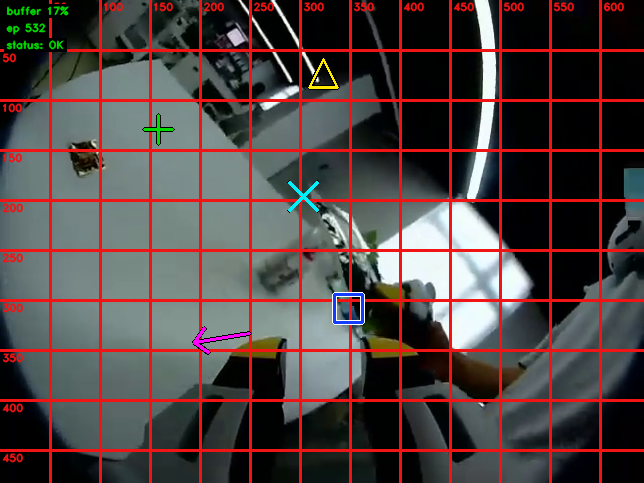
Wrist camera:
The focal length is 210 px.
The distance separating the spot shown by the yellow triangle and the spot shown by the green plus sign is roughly 187.2 in.
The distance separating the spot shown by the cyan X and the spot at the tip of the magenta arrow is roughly 128.4 in.
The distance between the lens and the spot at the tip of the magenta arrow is 8.4 in.
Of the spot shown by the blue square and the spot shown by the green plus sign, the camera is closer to the spot shown by the green plus sign.
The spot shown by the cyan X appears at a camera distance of 132.1 in.
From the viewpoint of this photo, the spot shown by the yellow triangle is 143.3 in away.
